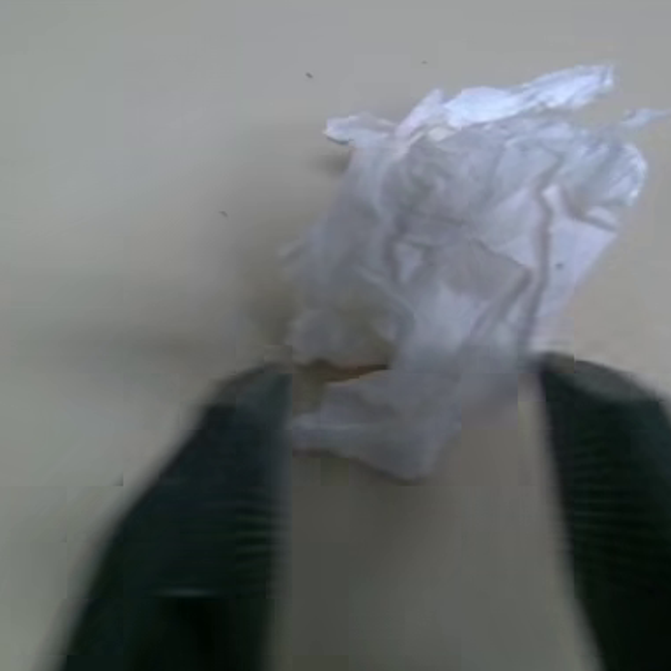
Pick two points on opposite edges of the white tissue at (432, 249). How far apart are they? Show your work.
Physical size ≈ 4.2 cm
Edges: (326, 215), (570, 295)
Apparent size = sqrt((570 - 326)^2 + (295 - 215)^2) = 257 px
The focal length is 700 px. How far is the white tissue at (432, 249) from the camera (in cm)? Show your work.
Depth = focal length * physical size / apparent size = 700 * 4.2 / 257 = 11.4 cm
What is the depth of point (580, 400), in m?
0.086
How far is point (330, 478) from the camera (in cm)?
11.3
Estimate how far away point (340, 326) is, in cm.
11.7
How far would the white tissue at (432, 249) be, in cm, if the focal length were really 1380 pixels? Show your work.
Depth = focal length * physical size / apparent size = 1380 * 4.2 / 257 = 22.6 cm
